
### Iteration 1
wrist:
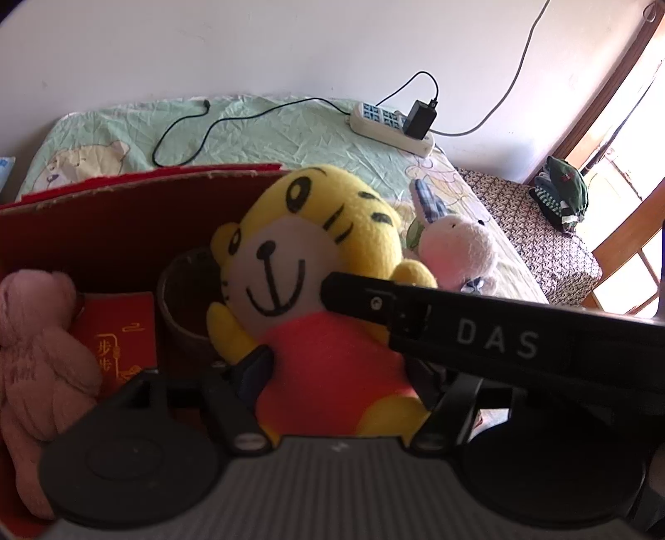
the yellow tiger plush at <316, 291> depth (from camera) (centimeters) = 12
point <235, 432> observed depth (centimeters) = 6
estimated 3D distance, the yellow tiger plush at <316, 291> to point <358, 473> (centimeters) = 8

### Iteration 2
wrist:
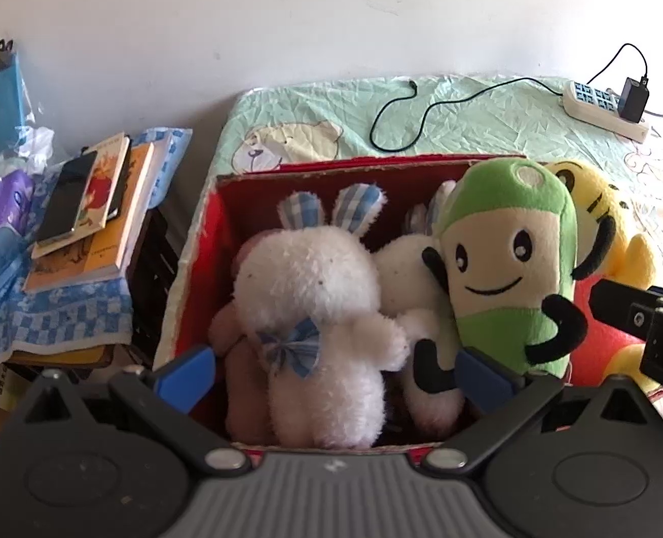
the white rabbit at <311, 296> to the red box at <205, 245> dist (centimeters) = 11
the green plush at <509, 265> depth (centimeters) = 17
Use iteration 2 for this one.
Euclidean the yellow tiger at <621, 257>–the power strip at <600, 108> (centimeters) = 49
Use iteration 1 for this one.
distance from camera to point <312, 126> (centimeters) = 52
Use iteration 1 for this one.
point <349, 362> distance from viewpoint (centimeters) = 12
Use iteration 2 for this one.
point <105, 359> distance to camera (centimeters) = 37
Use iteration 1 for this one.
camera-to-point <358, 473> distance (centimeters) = 5
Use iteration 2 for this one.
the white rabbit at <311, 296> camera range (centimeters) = 18
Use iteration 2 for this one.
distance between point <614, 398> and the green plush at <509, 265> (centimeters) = 10
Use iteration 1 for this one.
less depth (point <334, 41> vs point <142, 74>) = point <142, 74>
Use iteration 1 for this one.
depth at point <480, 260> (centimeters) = 24
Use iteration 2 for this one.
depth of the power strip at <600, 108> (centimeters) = 48
